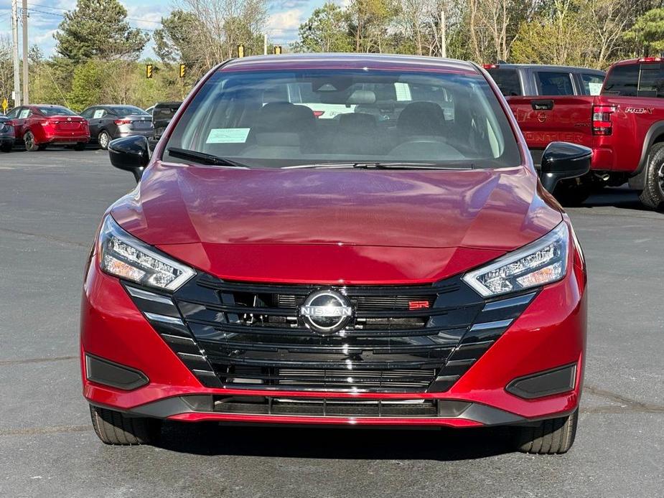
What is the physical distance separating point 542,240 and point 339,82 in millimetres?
1928

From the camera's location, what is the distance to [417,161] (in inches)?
189

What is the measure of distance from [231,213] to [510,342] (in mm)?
1121

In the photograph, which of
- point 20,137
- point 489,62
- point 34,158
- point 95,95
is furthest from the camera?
point 95,95

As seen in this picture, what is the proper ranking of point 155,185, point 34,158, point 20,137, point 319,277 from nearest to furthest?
point 319,277 → point 155,185 → point 34,158 → point 20,137

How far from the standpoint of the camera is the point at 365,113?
204 inches

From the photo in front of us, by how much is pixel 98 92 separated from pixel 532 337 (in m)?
78.2

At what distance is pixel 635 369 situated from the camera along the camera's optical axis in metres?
5.63

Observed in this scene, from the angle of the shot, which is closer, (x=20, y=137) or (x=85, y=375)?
(x=85, y=375)

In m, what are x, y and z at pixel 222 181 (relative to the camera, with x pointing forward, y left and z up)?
(4.38, 0.45, 0.27)

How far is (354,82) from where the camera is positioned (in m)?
5.43

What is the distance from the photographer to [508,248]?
3709mm

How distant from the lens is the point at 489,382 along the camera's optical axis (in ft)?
11.8

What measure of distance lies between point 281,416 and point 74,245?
7.26m

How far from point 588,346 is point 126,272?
130 inches

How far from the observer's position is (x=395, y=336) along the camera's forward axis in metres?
3.54

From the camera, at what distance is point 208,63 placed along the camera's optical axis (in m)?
69.6

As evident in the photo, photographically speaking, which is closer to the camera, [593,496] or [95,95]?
[593,496]

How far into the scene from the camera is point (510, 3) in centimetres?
6656

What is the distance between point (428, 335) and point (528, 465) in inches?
34.2

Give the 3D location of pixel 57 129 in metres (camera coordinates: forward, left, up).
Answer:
(34.16, 8.72, 3.79)

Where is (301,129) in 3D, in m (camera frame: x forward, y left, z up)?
(5.09, 0.14, 0.57)
